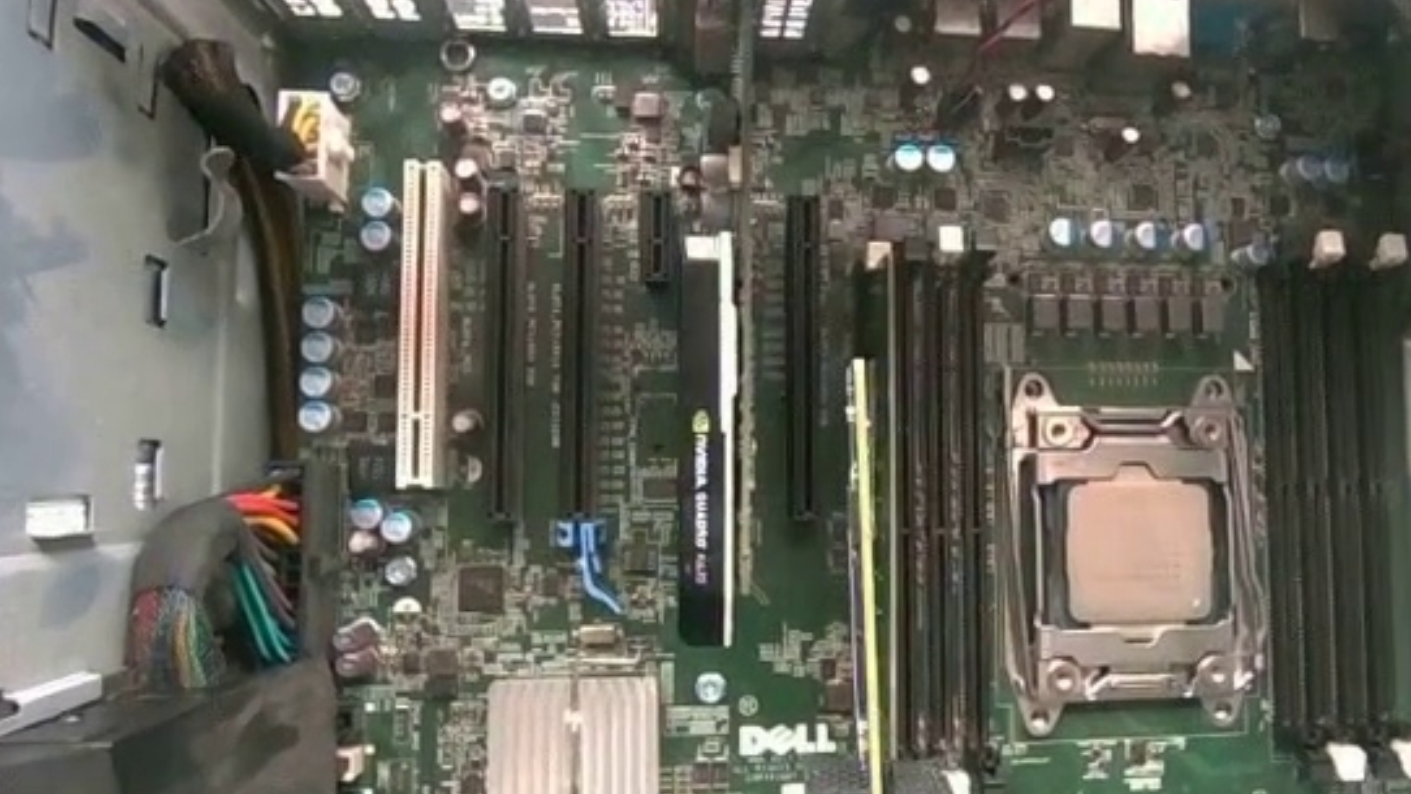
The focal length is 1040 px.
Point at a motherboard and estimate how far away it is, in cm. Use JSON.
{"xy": [607, 641], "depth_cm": 27.8}
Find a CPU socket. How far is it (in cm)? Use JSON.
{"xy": [1128, 576], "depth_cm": 29.3}
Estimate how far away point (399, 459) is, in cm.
26.2
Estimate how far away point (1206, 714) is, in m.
0.300
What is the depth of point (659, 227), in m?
0.282
